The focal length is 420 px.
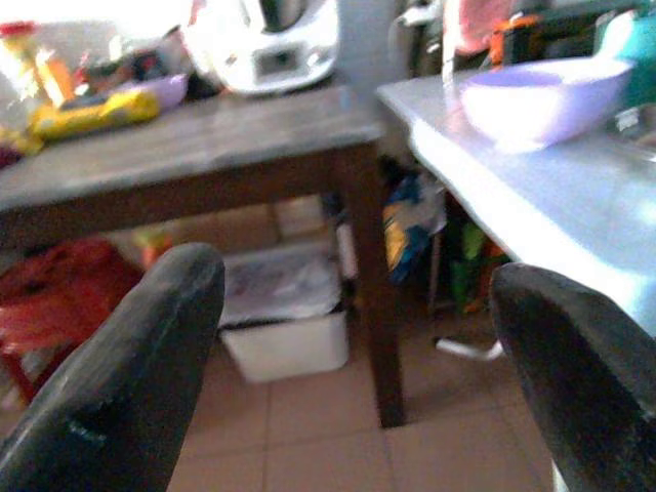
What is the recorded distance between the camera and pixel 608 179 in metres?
0.314

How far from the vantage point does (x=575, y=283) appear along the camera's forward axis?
0.276ft

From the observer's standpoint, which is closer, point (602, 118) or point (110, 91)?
point (602, 118)

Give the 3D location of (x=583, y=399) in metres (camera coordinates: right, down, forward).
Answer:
(0.042, 0.026, 0.069)

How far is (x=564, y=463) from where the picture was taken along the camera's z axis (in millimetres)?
74

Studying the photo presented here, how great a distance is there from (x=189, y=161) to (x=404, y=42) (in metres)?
0.774

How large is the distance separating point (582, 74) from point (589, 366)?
46.3 centimetres

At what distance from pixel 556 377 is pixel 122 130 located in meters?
0.942

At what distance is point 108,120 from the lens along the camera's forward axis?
0.852 meters

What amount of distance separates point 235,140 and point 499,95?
393 millimetres

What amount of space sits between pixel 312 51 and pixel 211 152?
0.411m

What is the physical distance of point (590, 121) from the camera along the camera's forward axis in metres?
0.352

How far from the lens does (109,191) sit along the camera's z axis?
1.879ft

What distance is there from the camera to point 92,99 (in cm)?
87.6

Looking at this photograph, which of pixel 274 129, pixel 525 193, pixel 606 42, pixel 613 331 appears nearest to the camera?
pixel 613 331

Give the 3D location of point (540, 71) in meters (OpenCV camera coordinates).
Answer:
(0.227, -0.189, 0.449)

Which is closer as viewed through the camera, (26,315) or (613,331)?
(613,331)

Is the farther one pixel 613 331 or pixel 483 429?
pixel 483 429

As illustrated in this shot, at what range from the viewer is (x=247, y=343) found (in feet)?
3.408

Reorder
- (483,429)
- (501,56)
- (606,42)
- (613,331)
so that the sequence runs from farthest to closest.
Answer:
(483,429) > (501,56) > (606,42) > (613,331)

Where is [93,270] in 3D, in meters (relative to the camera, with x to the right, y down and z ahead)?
(-0.522, 0.056, 0.904)

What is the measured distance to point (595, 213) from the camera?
28.1 cm

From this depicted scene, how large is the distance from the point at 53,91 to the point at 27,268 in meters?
0.411
